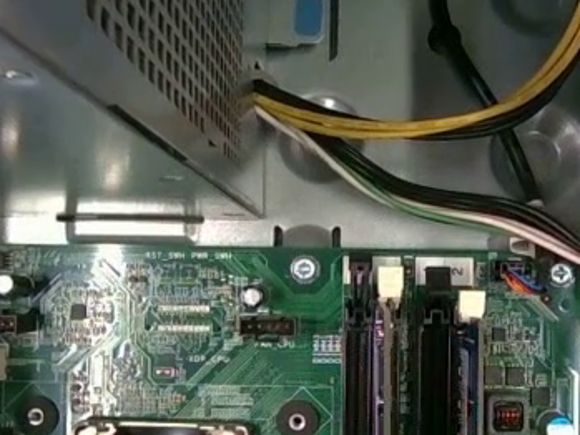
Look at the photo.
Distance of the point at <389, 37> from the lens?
20.3 cm
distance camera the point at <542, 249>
18.0 cm
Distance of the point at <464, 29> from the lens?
20.1 cm
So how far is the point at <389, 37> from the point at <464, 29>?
2.3 cm
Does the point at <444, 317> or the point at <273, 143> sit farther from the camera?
the point at <273, 143>
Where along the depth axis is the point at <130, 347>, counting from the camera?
19.0 cm
